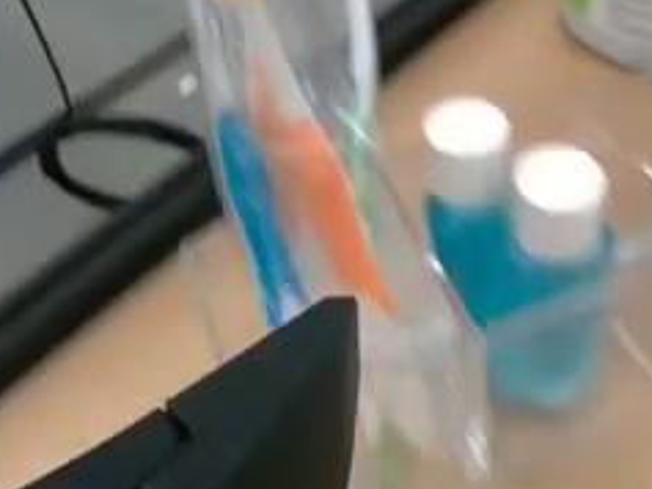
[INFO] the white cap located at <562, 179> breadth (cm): 2.1
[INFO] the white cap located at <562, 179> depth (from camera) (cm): 22.1
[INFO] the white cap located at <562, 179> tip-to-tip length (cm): 2.9
